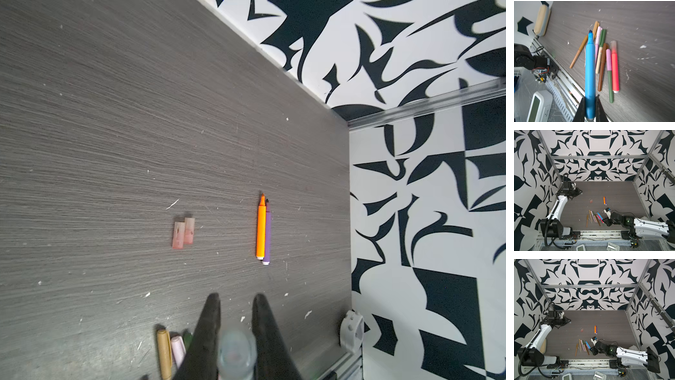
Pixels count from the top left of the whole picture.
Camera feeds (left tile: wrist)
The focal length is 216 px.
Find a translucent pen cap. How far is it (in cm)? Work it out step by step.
Position in the image: (236, 351)
Opposite edges: (217, 357), (256, 357)
Apparent size = 256 - 217 = 39 px
Physical size: about 1.1 cm
Distance = focal length * physical size / apparent size = 216 * 1.1 / 39 = 6.1 cm
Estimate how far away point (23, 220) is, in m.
0.215
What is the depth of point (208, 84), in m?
0.382
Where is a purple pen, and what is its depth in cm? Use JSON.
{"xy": [268, 240], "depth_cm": 43.8}
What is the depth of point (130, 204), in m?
0.282
